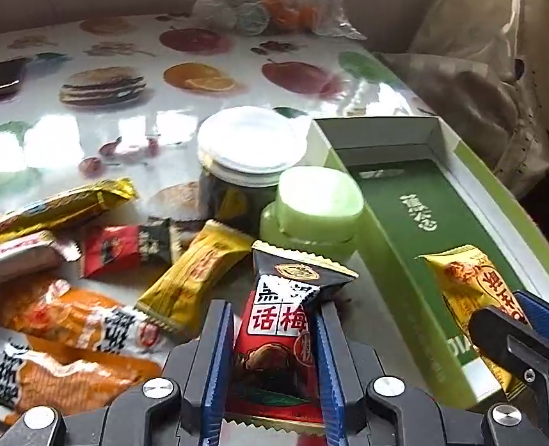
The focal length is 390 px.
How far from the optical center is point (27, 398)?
0.162 m

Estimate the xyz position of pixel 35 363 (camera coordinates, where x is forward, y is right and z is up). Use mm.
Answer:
(174, -128, -76)

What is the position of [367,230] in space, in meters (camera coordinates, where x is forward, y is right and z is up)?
(0.258, 0.062, -0.005)

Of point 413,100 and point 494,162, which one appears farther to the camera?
point 494,162

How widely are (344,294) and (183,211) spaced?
12.5 centimetres

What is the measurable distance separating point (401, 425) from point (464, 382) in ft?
0.488

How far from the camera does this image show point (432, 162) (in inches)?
14.33

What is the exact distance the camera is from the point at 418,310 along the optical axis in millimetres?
218

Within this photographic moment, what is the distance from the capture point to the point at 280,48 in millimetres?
493

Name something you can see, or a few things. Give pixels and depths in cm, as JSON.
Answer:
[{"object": "red snack packet", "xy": [271, 347], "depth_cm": 10.3}, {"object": "desk", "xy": [118, 129], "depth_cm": 32.3}]

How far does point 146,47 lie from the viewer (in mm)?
439

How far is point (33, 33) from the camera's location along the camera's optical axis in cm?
44.1

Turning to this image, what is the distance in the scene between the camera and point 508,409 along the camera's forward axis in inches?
2.65

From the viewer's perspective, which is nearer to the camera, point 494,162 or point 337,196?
point 337,196

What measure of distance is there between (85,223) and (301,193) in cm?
14.6

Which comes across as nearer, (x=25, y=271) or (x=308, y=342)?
(x=308, y=342)

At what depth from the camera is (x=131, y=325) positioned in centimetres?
20.1

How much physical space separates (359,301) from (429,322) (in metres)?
0.053
